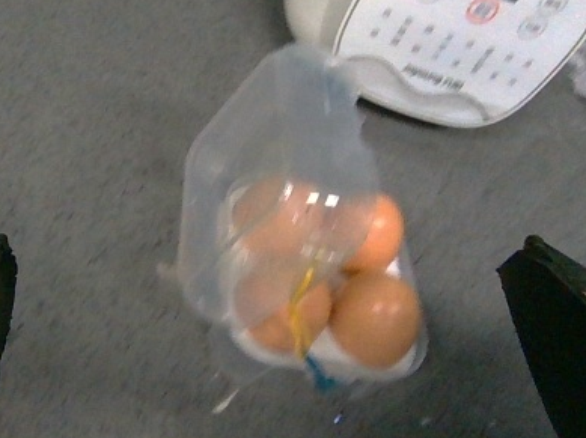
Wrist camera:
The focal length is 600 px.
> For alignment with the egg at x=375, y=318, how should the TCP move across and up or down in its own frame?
6 centimeters right, then 13 centimeters down
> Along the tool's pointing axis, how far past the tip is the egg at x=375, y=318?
About 10 centimeters
